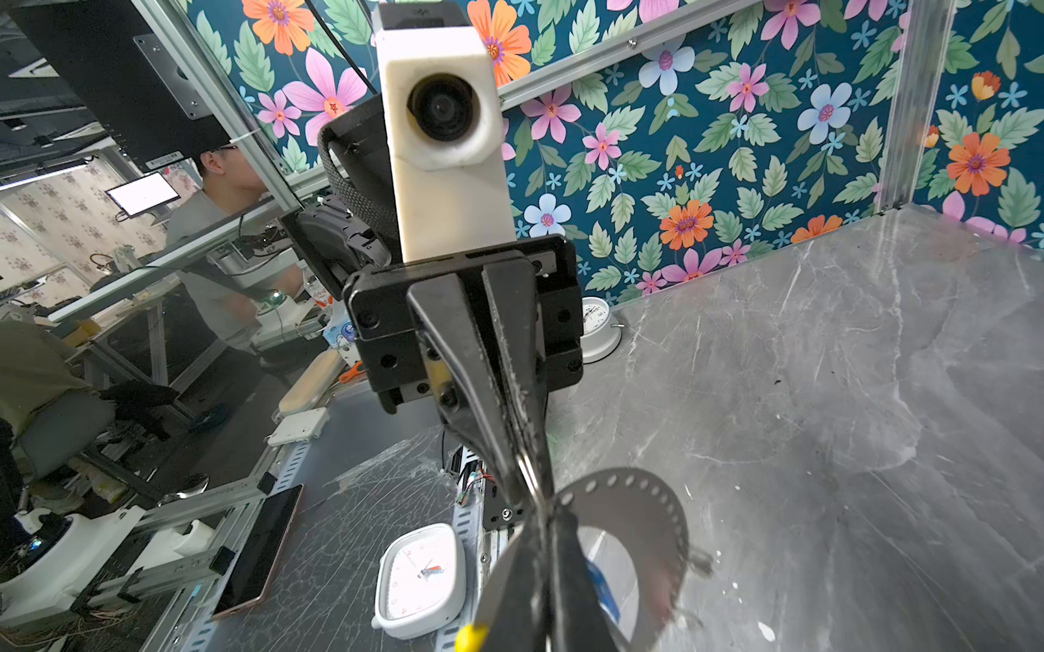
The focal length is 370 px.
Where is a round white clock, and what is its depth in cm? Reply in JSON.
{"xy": [418, 601], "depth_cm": 38.6}
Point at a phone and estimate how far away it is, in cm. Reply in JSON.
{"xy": [252, 576], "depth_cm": 51.2}
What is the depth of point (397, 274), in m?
0.147
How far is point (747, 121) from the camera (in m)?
0.630
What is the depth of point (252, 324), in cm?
116.1
